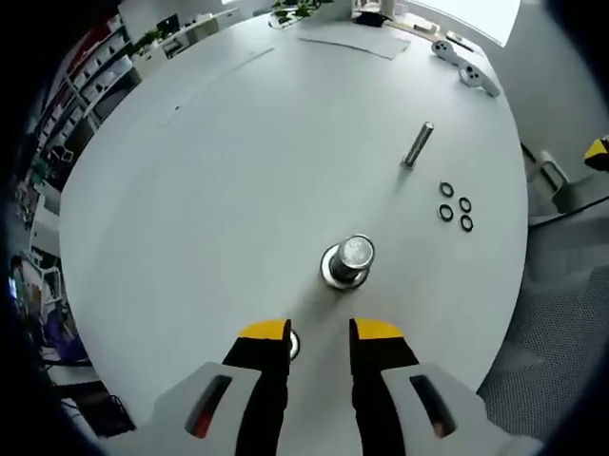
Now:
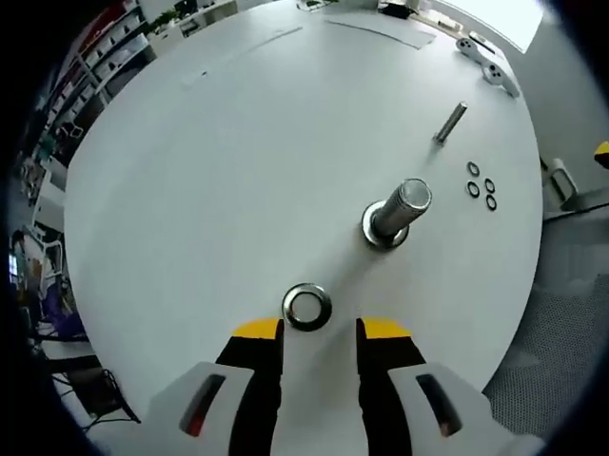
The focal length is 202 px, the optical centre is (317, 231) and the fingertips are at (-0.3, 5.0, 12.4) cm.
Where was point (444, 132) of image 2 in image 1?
[412, 155]
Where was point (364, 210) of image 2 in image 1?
[325, 252]
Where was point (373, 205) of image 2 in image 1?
[332, 249]
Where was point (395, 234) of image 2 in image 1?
[354, 277]
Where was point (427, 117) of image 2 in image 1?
[399, 131]
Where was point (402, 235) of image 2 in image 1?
[362, 276]
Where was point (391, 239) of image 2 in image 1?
[353, 280]
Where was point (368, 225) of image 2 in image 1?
[328, 270]
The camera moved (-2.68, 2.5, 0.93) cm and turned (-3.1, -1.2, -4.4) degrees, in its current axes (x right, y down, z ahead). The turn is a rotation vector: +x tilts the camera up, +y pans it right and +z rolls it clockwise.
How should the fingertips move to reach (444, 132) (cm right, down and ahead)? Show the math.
Same point in image 1: (412, 155)
Lens distortion: too large to triangulate
Estimated depth ~ 15.8 cm
Right of the camera ~ 13.1 cm
Down from the camera ~ -10.1 cm
From the fingertips = (right, down, depth) - fingertips = (13.1, -10.1, 15.8) - (-0.3, 5.0, 12.4) = (13.4, -15.1, 3.4) cm
Would the fingertips close on that exact spot? no
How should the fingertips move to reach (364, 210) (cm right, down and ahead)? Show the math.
Same point in image 1: (325, 252)
Lens distortion: small
Without the rotation = (325, 252) rotated by (3.1, 1.2, 4.4) degrees = (328, 242)
Parallax in x = 328 - 364 = -36 px
Pixels from centre = 328 - 317 = 11 px
Depth = (focal length * move right - pixels from centre * move ahead) / parallax = (202 * (-2.68) - 11 * 0.93) / (-36) = (-541.36 - 10.23) / (-36) = -551.59 / (-36) = 15.3 cm
Right of the camera = (x - centre x) * depth / focal length = (364 - 317) * 15.3 / 202 = 3.6 cm
Down from the camera = (y - centre y) * depth / focal length = (210 - 231) * 15.3 / 202 = -1.6 cm
From the fingertips = (right, down, depth) - fingertips = (3.6, -1.6, 15.3) - (-0.3, 5.0, 12.4) = (3.9, -6.6, 2.9) cm
Would the fingertips close on that exact spot? no
